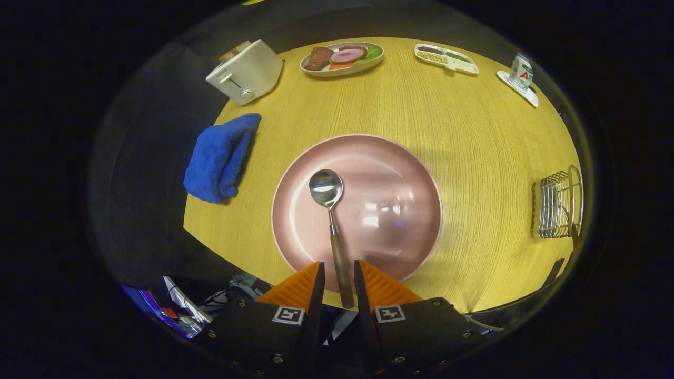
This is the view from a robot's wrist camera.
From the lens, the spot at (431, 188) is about 16 cm away.
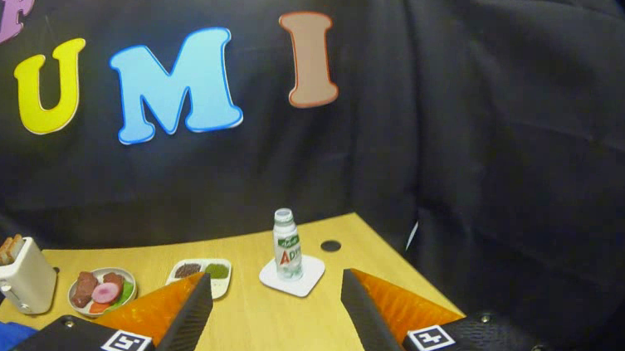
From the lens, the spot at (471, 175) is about 67 cm away.
